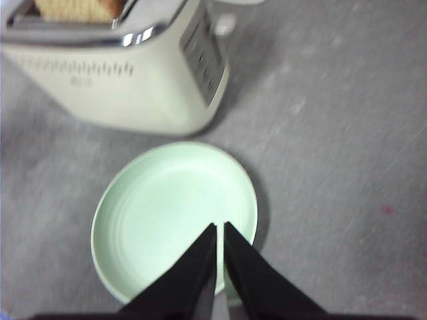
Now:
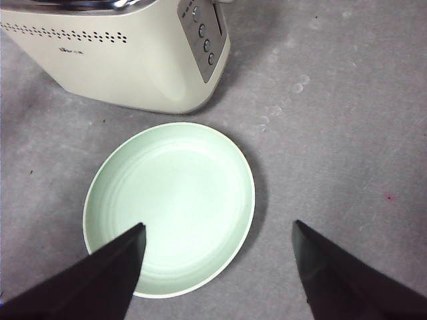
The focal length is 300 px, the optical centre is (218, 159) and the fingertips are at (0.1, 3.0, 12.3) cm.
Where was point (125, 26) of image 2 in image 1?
[132, 60]
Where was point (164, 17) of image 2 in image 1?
[168, 52]
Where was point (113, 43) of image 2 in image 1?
[120, 75]
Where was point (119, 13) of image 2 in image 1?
[127, 50]
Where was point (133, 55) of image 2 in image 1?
[138, 84]
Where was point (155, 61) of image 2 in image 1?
[159, 89]
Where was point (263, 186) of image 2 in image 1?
[265, 202]
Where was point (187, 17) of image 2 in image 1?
[188, 51]
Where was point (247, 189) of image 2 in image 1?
[250, 205]
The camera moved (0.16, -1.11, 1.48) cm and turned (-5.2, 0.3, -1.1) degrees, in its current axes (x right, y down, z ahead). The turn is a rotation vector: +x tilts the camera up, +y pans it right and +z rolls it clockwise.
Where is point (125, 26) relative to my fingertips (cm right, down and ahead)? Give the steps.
Match in image 1: (132, 60)
Lens distortion: small
Without the rotation = (132, 60) rotated by (5.2, -0.3, 1.1) degrees = (129, 27)
Shift in x = 129 − 125 = 4 px, too small to triangulate
Depth ≈ 26.7 cm
Right of the camera ≈ -8.2 cm
Down from the camera ≈ -11.7 cm
Offset = (right, down, depth) − fingertips = (-8.2, -11.7, 26.7) − (0.1, 3.0, 12.3) = (-8.3, -14.7, 14.4) cm
Between the fingers? no
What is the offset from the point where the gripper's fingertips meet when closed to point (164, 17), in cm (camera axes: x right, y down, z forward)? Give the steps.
Match in image 1: (168, 52)
Lens distortion: small
Without the rotation = (168, 52) rotated by (5.2, -0.3, 1.1) degrees = (167, 19)
Shift in x = 167 − 164 = 3 px, too small to triangulate
Depth ≈ 27.0 cm
Right of the camera = (x − centre x) × depth / focal length = (164 − 218) × 27.0 / 300 = -4.9 cm
Down from the camera = (y − centre y) × depth / focal length = (17 − 159) × 27.0 / 300 = -12.8 cm
Offset = (right, down, depth) − fingertips = (-4.9, -12.8, 27.0) − (0.1, 3.0, 12.3) = (-5.0, -15.8, 14.7) cm
Between the fingers? no
